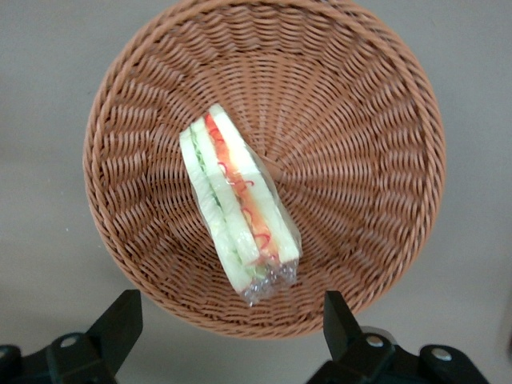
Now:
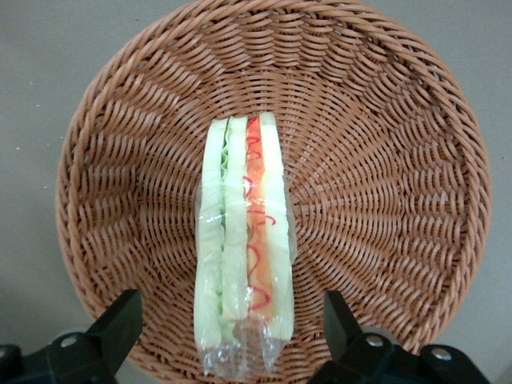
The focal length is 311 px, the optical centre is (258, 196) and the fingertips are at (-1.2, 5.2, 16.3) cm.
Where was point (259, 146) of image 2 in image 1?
[219, 133]
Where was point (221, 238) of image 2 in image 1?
[220, 214]
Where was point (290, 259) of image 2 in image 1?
[275, 203]
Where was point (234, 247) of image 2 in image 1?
[232, 215]
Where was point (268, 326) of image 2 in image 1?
[278, 255]
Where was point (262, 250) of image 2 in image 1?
[251, 207]
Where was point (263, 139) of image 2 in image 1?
[219, 127]
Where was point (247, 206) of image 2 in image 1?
[229, 182]
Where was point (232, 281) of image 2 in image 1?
[240, 238]
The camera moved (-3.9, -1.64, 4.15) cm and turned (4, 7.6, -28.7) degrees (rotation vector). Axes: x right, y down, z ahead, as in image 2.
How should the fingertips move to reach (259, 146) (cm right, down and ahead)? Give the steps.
Same point in image 1: (219, 133)
Lens distortion: small
Corrected for the turn = (219, 133) rotated by (-4, -7.6, 28.7) degrees = (209, 132)
Shift in x = 209 - 259 = -50 px
Pixels from centre = 209 - 258 = -49 px
Depth = (focal length × move right - pixels from centre × move ahead) / shift = (311 × (-3.9) - (-49) × 4.15) / (-50) = (-1212.9 - (-203.35)) / (-50) = -1009.55 / (-50) = 20.2 cm
Right of the camera = (x - centre x) × depth / focal length = (259 - 258) × 20.2 / 311 = 0.1 cm
Down from the camera = (y - centre y) × depth / focal length = (146 - 196) × 20.2 / 311 = -3.2 cm
Offset = (right, down, depth) - fingertips = (0.1, -3.2, 20.2) - (-1.2, 5.2, 16.3) = (1.3, -8.4, 3.9) cm
If I closed now, would that point be between the fingertips? no
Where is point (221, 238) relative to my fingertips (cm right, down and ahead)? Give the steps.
Same point in image 1: (220, 214)
Lens distortion: small
Corrected for the turn = (220, 214) rotated by (-4, -7.6, 28.7) degrees = (169, 204)
Shift in x = 169 - 221 = -52 px
Pixels from centre = 169 - 258 = -89 px
Depth = (focal length × move right - pixels from centre × move ahead) / shift = (311 × (-3.9) - (-89) × 4.15) / (-52) = (-1212.9 - (-369.35)) / (-52) = -843.55 / (-52) = 16.2 cm
Right of the camera = (x - centre x) × depth / focal length = (221 - 258) × 16.2 / 311 = -1.9 cm
Down from the camera = (y - centre y) × depth / focal length = (238 - 196) × 16.2 / 311 = 2.2 cm
Offset = (right, down, depth) - fingertips = (-1.9, 2.2, 16.2) - (-1.2, 5.2, 16.3) = (-0.7, -3.0, -0.1) cm
If I closed now, would that point be between the fingertips? no
